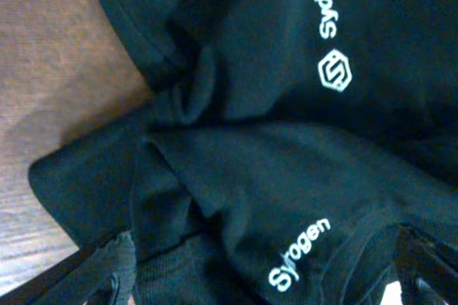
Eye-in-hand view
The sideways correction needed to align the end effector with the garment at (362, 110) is 0.059 meters right.
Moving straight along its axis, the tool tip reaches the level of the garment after 0.111 meters.
